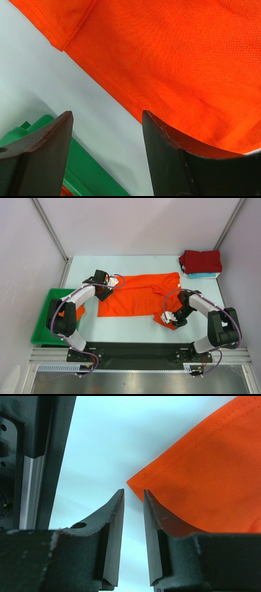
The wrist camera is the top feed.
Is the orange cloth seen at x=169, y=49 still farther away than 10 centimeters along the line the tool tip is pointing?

No.

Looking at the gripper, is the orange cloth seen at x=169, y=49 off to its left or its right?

The answer is right.

